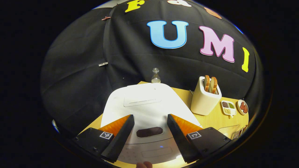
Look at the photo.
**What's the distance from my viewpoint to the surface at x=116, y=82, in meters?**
0.821 m

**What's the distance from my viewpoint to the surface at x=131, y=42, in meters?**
0.544 m

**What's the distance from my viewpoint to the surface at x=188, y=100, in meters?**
0.465 m

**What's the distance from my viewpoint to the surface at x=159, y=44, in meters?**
0.491 m

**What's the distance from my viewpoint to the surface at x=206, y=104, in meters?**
0.269 m

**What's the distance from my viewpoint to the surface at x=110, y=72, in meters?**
0.753 m

